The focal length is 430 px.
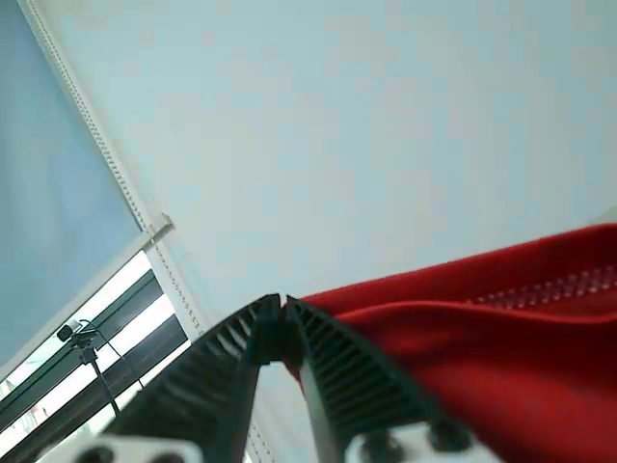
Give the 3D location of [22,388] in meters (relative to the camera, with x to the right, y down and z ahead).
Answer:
(-0.510, 0.278, 0.781)

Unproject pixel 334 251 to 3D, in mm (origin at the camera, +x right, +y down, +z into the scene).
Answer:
(35, 23, 549)

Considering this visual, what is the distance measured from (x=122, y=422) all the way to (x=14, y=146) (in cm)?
91.3

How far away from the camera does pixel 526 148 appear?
46.8 centimetres

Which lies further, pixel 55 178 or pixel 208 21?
pixel 55 178

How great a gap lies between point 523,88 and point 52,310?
801 millimetres

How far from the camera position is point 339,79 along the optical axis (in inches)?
21.49

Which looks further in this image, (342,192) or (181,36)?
(181,36)

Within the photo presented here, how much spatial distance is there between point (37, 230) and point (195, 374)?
83.2 cm

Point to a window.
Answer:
(88, 387)

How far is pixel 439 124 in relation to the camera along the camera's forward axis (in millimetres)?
501

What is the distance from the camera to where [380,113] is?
0.527 m

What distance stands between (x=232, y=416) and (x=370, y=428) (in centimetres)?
2.7

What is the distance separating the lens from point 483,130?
483 mm

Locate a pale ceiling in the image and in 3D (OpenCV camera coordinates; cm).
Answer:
[386,116], at (9.6, -14.1, 52.4)

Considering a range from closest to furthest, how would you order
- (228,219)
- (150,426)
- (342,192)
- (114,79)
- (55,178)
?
1. (150,426)
2. (342,192)
3. (228,219)
4. (114,79)
5. (55,178)

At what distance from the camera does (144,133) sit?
2.187 feet

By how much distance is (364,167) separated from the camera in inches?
21.02

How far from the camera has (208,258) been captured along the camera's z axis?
2.040 ft
